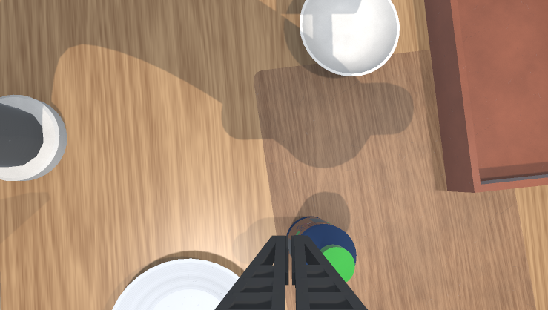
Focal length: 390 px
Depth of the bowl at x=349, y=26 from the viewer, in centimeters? 46.0cm.
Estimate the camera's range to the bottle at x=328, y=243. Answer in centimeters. 33.2cm.
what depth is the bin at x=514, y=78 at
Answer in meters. 0.471m.
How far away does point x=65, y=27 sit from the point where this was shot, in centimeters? 44.3cm.
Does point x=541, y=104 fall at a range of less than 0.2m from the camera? No.
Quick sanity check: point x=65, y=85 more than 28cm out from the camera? Yes.
